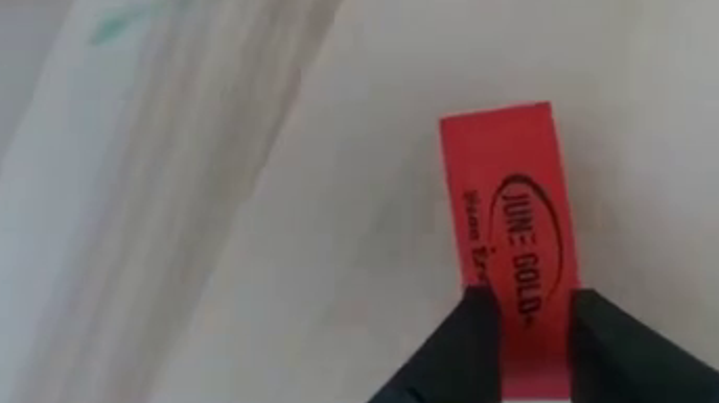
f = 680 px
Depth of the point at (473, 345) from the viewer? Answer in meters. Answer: Approximately 0.081 meters
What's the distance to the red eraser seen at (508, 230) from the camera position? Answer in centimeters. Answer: Approximately 9.6 centimeters
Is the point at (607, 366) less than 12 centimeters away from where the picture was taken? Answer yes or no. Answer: Yes
